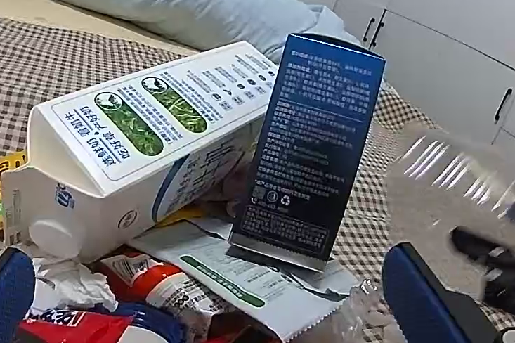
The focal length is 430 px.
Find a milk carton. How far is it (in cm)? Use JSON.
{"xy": [121, 153], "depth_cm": 22.1}
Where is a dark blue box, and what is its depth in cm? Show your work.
Position in the image: (327, 83)
Edge pixels: (277, 259), (340, 41)
Size in the image = √((340 - 277)² + (259 - 41)²) = 227 px
True size ≈ 13.1 cm
Distance = focal length · true size / size in the image = 430 · 13.1 / 227 = 24.8 cm
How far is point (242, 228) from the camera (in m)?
0.247
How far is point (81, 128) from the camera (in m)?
0.223
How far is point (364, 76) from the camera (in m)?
0.232
